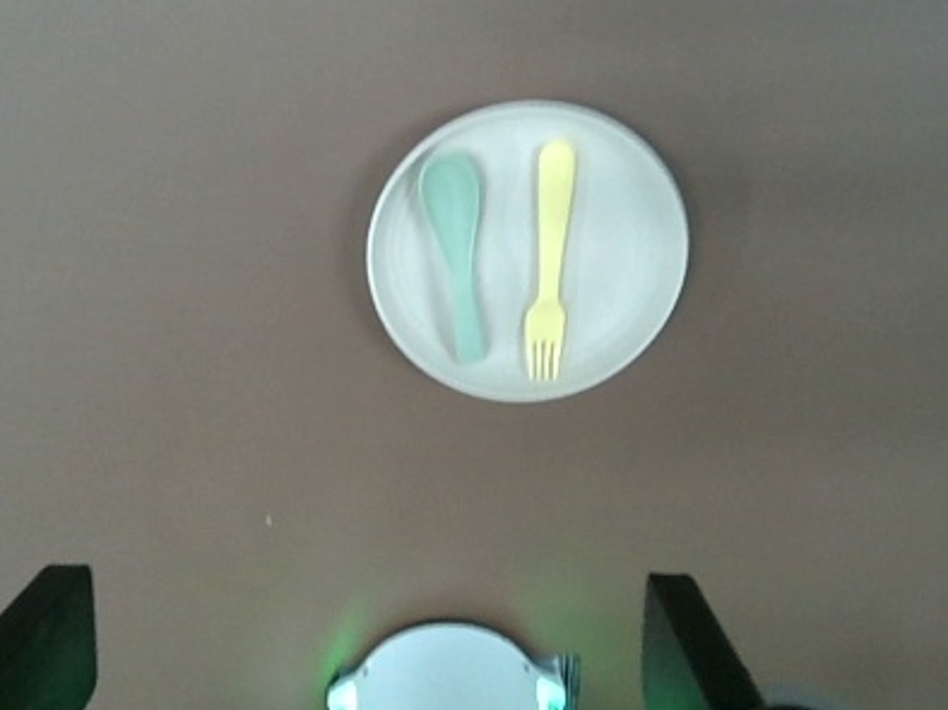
the plate at (629, 239) physical width ... 20 centimeters.
the grey-green spoon at (448, 184) depth from viewpoint ... 58 centimeters.
